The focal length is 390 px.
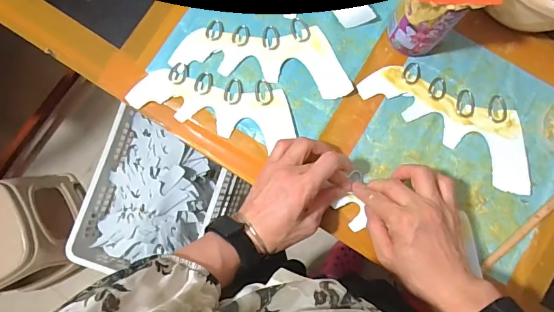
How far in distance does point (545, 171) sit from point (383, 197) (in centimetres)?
20.7

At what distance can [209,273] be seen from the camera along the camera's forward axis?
330 mm

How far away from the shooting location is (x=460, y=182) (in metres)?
0.448

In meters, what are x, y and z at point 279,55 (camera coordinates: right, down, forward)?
(0.004, -0.121, 0.470)

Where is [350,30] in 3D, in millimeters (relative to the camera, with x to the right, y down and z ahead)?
(90, -152, 473)

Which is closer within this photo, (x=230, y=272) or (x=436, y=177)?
(x=230, y=272)

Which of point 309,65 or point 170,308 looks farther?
point 309,65

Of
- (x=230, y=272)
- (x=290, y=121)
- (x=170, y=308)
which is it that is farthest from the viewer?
(x=290, y=121)

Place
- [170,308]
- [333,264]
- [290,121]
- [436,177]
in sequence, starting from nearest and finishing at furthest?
[170,308]
[436,177]
[290,121]
[333,264]

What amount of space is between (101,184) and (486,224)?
883mm

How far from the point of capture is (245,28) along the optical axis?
474 millimetres

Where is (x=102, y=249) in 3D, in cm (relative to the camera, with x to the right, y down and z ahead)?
(-45.6, 24.5, 101.6)

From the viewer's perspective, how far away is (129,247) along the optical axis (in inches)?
37.92

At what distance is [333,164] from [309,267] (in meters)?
0.820

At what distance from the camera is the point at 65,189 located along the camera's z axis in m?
1.095

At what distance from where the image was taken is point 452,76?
46.1 cm

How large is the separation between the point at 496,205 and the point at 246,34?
354mm

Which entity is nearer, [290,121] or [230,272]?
[230,272]

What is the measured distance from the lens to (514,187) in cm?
43.6

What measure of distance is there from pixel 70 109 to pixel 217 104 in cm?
90.6

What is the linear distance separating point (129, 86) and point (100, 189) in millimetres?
622

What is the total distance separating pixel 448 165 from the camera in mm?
450

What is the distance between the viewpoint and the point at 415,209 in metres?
0.363
